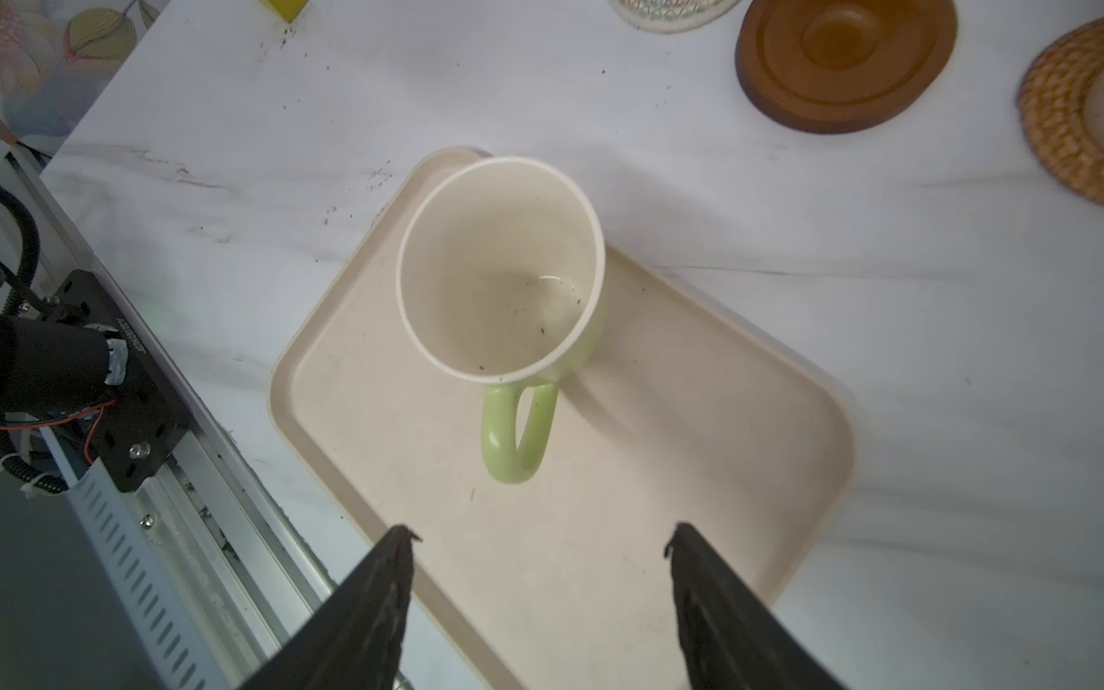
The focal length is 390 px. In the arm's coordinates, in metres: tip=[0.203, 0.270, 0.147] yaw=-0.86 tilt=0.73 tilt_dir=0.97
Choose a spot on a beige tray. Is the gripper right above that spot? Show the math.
Beige tray: at (688, 429)
Spot straight below the gripper: (593, 484)
Error right in the image ≈ 0.053 m
Error up in the image ≈ 0.028 m
Image right, in the arm's axes = (cos(yaw), sin(yaw)) = (cos(-0.86), sin(-0.86)) = (0.652, -0.758)
Image up, in the arm's axes = (-sin(yaw), cos(yaw)) = (0.758, 0.652)
Move = error right × image right + error up × image up = 0.053 × (0.652, -0.758) + 0.028 × (0.758, 0.652) = (0.056, -0.022) m
Goal = tip + move = (0.203, 0.270) + (0.056, -0.022) = (0.259, 0.248) m
Length of the move = √(0.056² + (-0.022)²) = 0.060 m
Lined up (within 0.02 m)? 0.060 ≥ 0.02, so no
